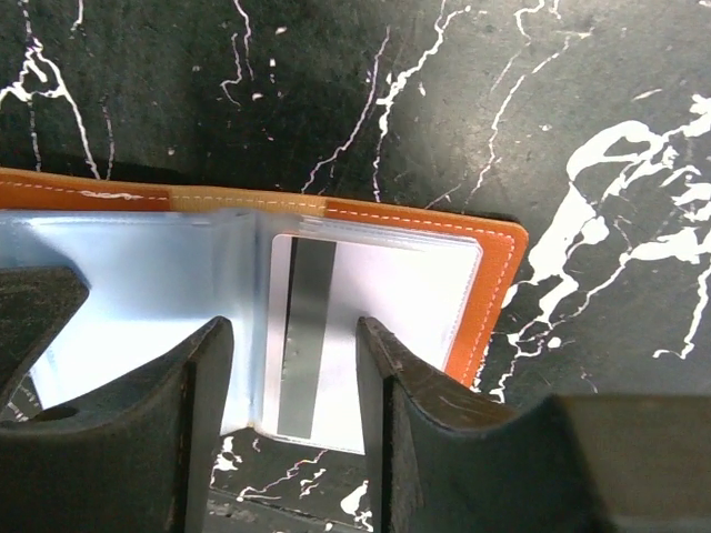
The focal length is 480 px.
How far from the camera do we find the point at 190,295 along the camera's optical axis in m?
0.144

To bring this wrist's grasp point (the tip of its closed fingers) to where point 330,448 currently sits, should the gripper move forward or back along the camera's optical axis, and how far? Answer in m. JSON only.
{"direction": "forward", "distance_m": 0.048}

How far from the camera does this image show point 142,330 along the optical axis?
5.84 inches

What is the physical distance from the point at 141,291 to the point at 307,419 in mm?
82

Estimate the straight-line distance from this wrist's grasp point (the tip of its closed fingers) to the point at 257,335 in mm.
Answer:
19

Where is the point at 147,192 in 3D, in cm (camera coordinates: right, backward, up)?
(-5.9, -13.3, 2.1)

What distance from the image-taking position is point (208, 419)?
10.4 cm

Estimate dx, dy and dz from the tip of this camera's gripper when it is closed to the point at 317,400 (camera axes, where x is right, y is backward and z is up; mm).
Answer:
(6, -30, -30)

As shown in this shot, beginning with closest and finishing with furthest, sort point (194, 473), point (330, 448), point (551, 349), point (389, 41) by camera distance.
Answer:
1. point (194, 473)
2. point (389, 41)
3. point (551, 349)
4. point (330, 448)

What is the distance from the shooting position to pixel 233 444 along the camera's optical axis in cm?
20.5

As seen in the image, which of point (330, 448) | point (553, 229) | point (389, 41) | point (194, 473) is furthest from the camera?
point (330, 448)

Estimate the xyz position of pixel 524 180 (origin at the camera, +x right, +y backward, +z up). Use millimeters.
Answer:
(45, -134, 23)

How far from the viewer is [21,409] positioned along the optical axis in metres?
0.193

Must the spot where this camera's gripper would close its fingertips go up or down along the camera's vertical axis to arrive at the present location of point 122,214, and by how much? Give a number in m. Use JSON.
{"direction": "up", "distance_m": 0.034}

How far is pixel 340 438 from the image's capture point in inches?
7.50

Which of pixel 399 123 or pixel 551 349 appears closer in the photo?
pixel 399 123

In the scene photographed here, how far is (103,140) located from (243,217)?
0.044 metres

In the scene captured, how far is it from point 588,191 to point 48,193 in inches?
5.95

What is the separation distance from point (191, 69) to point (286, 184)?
0.125ft

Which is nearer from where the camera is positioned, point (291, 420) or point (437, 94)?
point (437, 94)

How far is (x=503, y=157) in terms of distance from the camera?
0.130m

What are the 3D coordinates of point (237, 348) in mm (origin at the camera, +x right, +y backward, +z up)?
(-40, -161, -28)

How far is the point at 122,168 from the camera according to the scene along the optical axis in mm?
132

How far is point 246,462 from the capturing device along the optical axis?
0.212 metres

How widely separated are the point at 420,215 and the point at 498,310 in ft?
0.142

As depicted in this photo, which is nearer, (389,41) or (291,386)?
(389,41)

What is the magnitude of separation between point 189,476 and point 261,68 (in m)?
0.093
